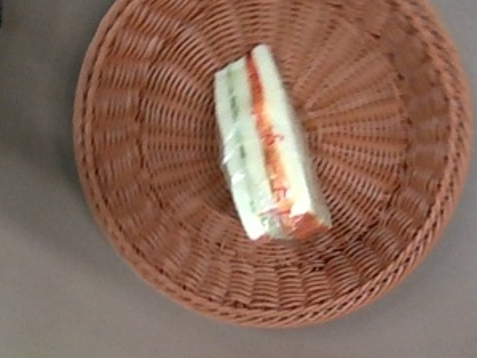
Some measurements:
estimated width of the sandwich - 2 inches
